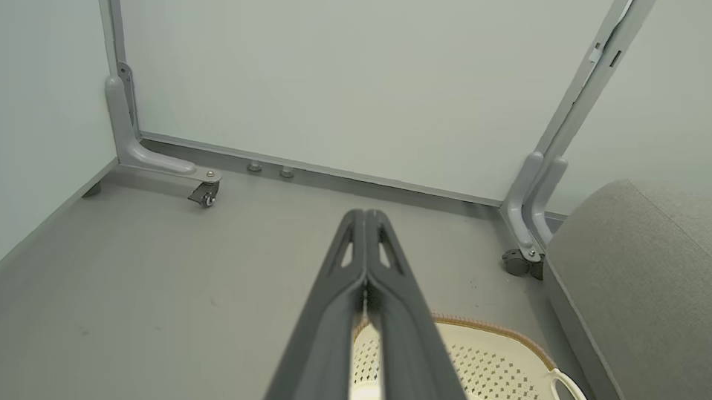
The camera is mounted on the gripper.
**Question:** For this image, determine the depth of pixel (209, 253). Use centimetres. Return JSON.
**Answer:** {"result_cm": 71}

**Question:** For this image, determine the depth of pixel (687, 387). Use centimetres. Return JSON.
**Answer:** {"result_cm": 42}

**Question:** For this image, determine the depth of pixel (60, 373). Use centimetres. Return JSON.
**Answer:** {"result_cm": 48}

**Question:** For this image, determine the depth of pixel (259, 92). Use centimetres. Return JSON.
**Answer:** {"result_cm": 80}

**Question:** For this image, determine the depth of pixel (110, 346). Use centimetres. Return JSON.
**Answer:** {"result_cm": 53}

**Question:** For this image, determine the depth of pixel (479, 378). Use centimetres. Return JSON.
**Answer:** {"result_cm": 56}

